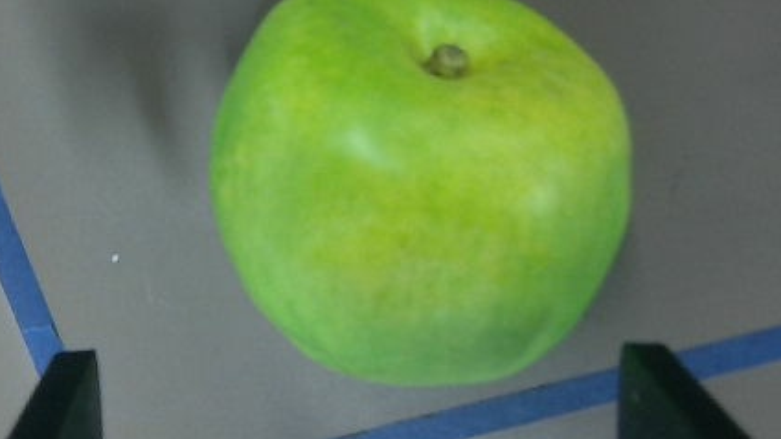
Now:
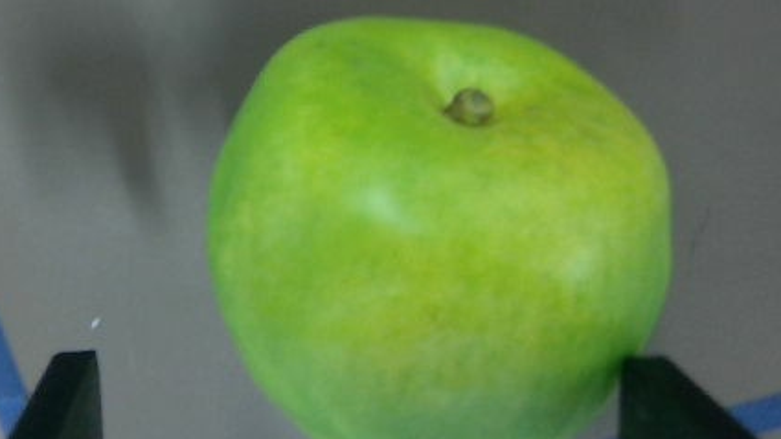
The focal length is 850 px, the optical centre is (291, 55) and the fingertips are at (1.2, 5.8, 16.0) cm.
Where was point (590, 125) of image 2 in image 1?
[555, 79]
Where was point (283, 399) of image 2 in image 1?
[276, 316]
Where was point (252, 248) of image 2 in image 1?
[247, 183]
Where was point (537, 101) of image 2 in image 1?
[509, 56]
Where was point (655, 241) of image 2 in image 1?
[610, 184]
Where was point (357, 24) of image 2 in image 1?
out of view
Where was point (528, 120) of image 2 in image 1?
[498, 73]
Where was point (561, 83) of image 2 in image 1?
[533, 40]
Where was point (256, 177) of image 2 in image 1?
[250, 119]
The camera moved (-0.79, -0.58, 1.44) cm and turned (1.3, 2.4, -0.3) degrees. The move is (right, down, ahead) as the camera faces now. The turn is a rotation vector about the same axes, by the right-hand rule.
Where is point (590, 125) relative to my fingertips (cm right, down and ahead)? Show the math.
In image 1: (555, 79)
Lens distortion: small
Corrected for the turn = (555, 79) rotated by (-1.3, -2.4, 0.3) degrees = (516, 99)
Shift in x = 516 - 590 = -74 px
Pixels from centre = 516 - 291 = 225 px
Depth = (focal length * move right - pixels from centre * move ahead) / shift = (850 * (-0.79) - 225 * 1.44) / (-74) = (-671.5 - 324) / (-74) = -995.5 / (-74) = 13.5 cm
Right of the camera = (x - centre x) * depth / focal length = (590 - 291) * 13.5 / 850 = 4.7 cm
Down from the camera = (y - centre y) * depth / focal length = (125 - 55) * 13.5 / 850 = 1.1 cm
Offset = (right, down, depth) - fingertips = (4.7, 1.1, 13.5) - (1.2, 5.8, 16.0) = (3.5, -4.7, -2.5) cm
Would the fingertips close on that exact spot? no
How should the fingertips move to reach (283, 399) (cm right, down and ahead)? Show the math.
In image 1: (276, 316)
Lens distortion: small
Corrected for the turn = (276, 316) rotated by (-1.3, -2.4, 0.3) degrees = (239, 338)
Shift in y = 338 - 399 = -61 px
Pixels from centre = 338 - 55 = 283 px
Depth = (focal length * move down - pixels from centre * move ahead) / shift = (850 * (-0.58) - 283 * 1.44) / (-61) = (-493 - 407.52) / (-61) = -900.52 / (-61) = 14.8 cm
Right of the camera = (x - centre x) * depth / focal length = (283 - 291) * 14.8 / 850 = -0.1 cm
Down from the camera = (y - centre y) * depth / focal length = (399 - 55) * 14.8 / 850 = 6.0 cm
Offset = (right, down, depth) - fingertips = (-0.1, 6.0, 14.8) - (1.2, 5.8, 16.0) = (-1.3, 0.2, -1.2) cm
Would the fingertips close on that exact spot? yes
